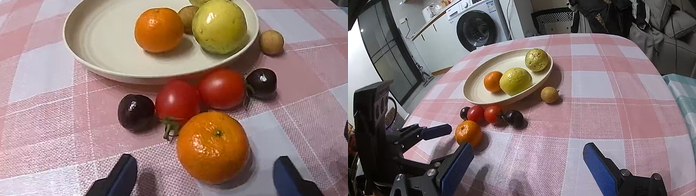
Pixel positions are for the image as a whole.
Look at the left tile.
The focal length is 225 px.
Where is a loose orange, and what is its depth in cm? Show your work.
Location: (212, 148)
Endpoints: (187, 121), (239, 173)
Size in pixels = √((239 − 187)² + (173 − 121)²) = 74 px
Physical size ≈ 4.1 cm
Depth = focal length × physical size ÷ size in pixels = 225 × 4.1 ÷ 74 = 12.5 cm
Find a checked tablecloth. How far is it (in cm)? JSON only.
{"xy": [28, 73], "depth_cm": 17.3}
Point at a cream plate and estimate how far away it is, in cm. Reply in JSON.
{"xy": [94, 41], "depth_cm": 20.3}
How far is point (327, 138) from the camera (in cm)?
16.1
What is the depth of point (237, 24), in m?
0.175
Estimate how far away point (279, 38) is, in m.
0.208
